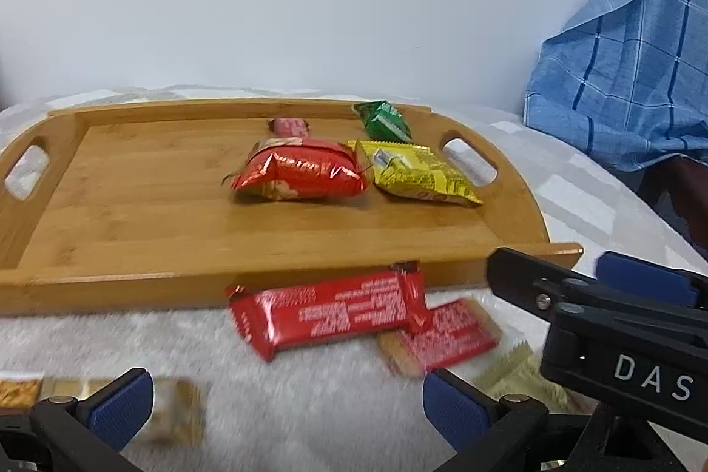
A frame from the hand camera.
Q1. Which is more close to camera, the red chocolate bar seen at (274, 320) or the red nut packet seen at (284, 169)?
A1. The red chocolate bar is closest.

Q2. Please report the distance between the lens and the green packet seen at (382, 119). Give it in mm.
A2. Depth: 348mm.

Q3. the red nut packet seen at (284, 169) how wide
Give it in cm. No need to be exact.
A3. roughly 4cm

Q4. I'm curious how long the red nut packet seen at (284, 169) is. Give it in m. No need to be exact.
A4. close to 0.07m

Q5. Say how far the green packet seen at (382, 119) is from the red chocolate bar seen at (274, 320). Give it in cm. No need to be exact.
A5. The distance is about 22cm.

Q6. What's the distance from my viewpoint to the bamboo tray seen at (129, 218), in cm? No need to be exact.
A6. 27cm, roughly.

